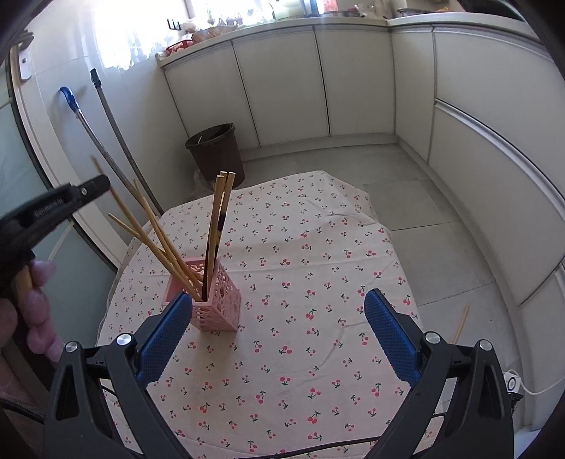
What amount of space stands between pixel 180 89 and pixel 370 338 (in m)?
1.316

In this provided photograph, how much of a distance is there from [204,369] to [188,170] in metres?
1.080

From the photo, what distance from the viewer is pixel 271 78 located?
897mm

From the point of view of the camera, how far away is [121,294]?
399 mm

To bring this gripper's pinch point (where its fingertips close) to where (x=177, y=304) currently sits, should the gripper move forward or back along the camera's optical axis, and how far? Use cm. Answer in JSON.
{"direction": "back", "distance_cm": 3.6}

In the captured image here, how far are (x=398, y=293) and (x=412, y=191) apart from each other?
2.402ft

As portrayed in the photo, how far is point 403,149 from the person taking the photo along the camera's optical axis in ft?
3.573

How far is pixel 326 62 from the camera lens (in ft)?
2.691

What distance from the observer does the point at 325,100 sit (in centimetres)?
98.0

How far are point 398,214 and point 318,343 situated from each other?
26.43 inches

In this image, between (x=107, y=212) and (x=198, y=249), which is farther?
(x=107, y=212)

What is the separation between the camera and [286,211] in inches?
18.45

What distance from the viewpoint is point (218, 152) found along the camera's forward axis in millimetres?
928

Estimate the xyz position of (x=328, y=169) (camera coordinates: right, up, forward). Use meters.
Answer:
(0.253, 0.327, 1.063)

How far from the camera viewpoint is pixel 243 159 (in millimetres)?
1258

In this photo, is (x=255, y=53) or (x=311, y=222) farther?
(x=255, y=53)

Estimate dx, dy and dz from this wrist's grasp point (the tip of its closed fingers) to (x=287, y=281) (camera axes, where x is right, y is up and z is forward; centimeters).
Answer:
(1.4, -4.4, 22.7)

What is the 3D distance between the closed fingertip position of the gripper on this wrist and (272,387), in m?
0.203

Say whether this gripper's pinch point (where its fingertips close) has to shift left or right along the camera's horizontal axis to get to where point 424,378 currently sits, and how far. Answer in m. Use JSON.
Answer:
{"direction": "right", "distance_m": 0.045}

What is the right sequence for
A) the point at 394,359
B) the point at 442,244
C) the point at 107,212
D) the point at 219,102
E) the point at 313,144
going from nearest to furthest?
1. the point at 394,359
2. the point at 107,212
3. the point at 442,244
4. the point at 219,102
5. the point at 313,144

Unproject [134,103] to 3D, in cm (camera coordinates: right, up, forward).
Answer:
(-61.5, 55.2, 65.1)

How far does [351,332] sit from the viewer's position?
0.895ft

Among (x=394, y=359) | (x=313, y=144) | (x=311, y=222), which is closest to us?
(x=394, y=359)

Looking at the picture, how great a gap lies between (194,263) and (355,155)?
109.6cm

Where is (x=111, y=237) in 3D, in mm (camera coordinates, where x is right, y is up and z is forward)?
(-451, -11, 461)

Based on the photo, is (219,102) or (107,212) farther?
(219,102)

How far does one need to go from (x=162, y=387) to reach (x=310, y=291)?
0.298 metres
